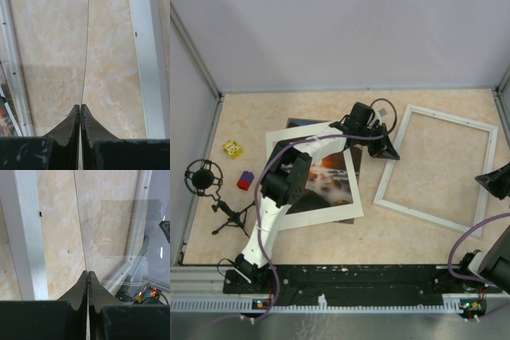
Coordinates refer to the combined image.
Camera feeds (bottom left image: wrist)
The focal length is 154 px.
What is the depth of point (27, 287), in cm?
15.5
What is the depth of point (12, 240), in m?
0.135
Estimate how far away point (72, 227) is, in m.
0.210
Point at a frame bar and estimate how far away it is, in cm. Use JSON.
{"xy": [28, 234], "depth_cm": 12.4}
